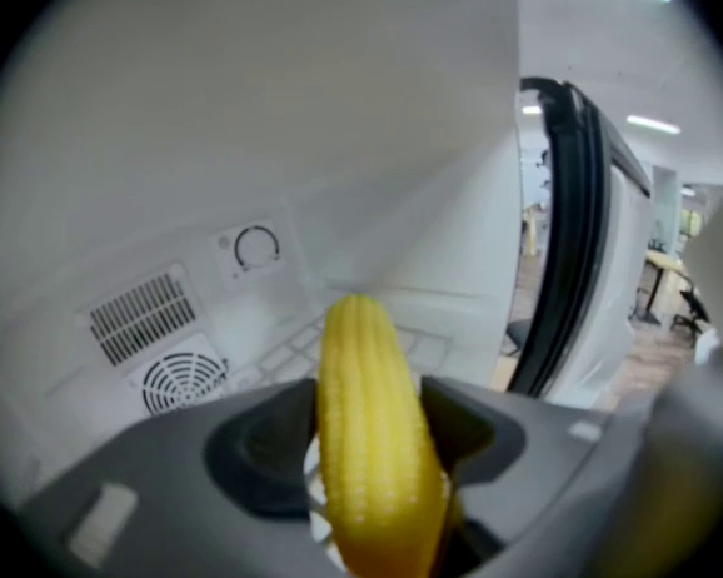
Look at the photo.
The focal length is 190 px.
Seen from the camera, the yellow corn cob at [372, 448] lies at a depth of 0.06 metres.
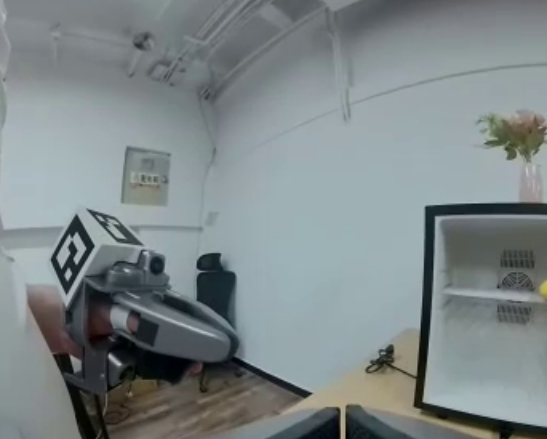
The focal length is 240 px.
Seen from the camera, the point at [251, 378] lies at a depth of 1.84 metres.
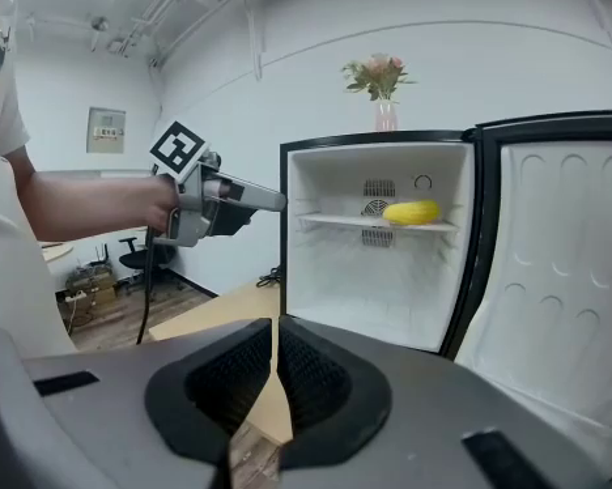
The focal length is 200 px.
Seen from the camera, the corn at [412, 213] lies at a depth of 0.37 metres.
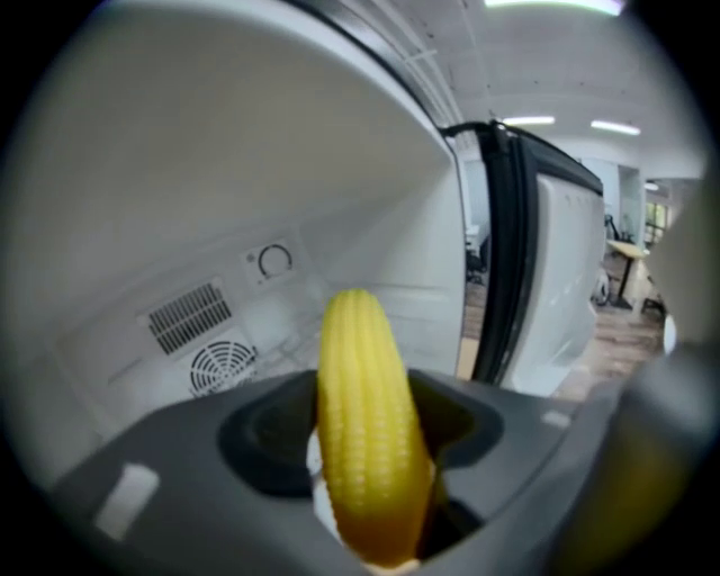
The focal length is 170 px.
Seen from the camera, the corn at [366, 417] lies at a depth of 0.07 metres.
